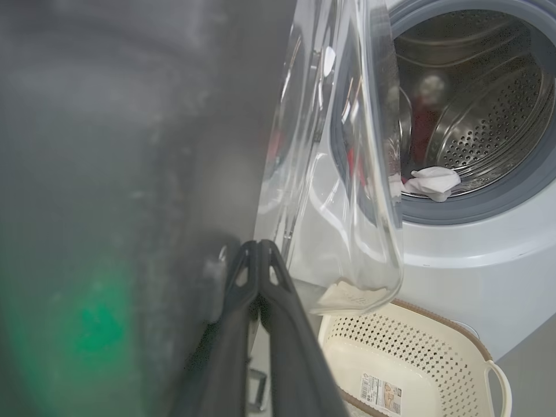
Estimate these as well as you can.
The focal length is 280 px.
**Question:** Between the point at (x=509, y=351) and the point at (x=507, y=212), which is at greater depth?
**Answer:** The point at (x=509, y=351) is farther.

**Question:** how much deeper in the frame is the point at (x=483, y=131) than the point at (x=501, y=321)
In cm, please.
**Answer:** 18.3 cm.

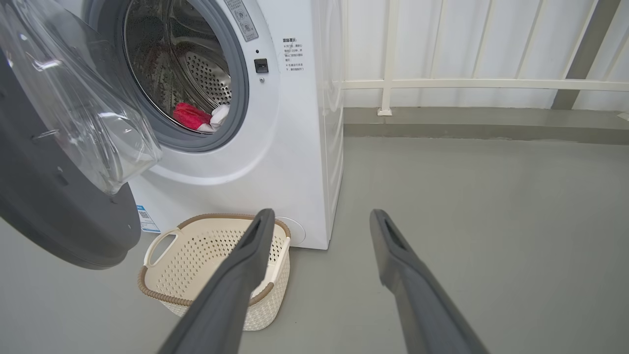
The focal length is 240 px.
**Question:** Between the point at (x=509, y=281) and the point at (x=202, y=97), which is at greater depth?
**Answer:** The point at (x=202, y=97) is farther.

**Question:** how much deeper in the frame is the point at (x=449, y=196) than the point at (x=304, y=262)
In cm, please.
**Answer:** 17.2 cm.

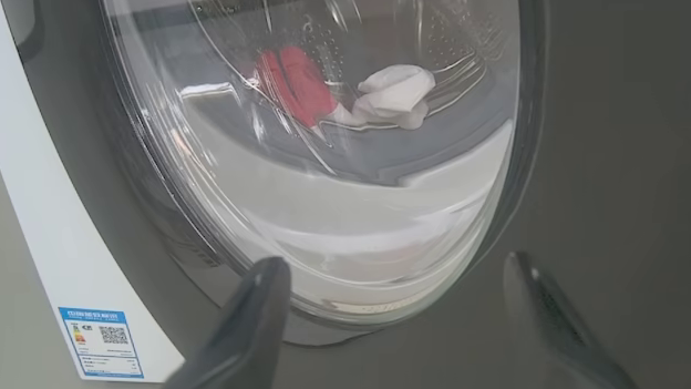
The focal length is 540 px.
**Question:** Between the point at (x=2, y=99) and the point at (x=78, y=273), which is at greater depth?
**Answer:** The point at (x=78, y=273) is farther.

